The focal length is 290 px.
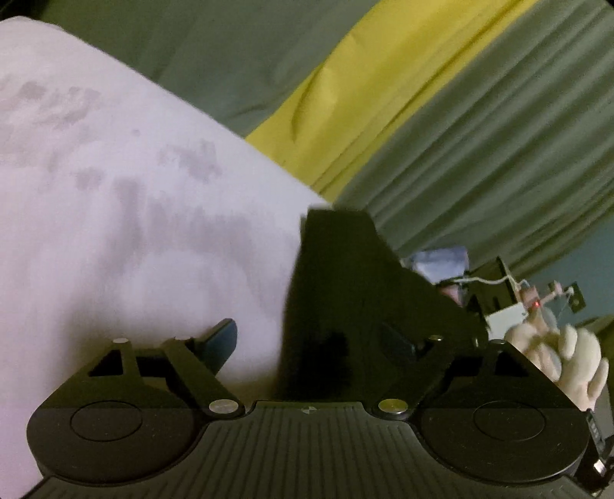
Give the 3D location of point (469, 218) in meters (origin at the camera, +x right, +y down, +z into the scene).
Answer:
(0.696, -0.160, 1.104)

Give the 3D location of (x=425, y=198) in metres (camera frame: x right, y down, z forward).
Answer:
(0.458, -0.226, 1.060)

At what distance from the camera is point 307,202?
13.07 inches

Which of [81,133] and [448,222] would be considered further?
[448,222]

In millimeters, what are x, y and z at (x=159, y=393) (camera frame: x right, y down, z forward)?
(-39, 36, 60)

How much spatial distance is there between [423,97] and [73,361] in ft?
3.23

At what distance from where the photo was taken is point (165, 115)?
24.4 cm

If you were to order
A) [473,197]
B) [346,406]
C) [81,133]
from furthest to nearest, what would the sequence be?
[473,197] → [81,133] → [346,406]

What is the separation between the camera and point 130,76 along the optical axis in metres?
0.23

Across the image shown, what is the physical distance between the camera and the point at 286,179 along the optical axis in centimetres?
32.9

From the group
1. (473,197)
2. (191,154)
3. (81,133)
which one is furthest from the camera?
(473,197)

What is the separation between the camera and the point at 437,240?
124.5cm

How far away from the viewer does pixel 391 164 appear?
3.113 ft

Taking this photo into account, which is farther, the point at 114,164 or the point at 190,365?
the point at 114,164

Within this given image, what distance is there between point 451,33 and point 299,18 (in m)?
0.44

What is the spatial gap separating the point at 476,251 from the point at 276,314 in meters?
1.36

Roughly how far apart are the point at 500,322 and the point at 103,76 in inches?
54.37

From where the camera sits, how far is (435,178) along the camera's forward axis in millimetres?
976

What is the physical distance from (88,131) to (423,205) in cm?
112.7

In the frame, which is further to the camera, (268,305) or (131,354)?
(268,305)

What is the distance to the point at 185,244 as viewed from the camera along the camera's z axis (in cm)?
19.0

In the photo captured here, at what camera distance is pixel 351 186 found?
1.06m

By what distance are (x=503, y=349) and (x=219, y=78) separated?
0.95 metres
